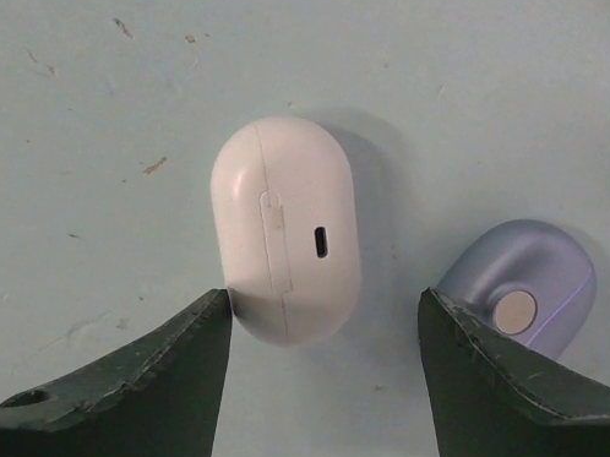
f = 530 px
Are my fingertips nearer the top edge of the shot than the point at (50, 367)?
Yes
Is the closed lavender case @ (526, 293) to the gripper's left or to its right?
Right
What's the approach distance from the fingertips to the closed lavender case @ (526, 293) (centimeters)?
1 centimeter
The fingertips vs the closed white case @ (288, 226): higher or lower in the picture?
Lower
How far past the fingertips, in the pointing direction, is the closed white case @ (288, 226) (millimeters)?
10 millimeters
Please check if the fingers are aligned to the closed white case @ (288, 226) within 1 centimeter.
No
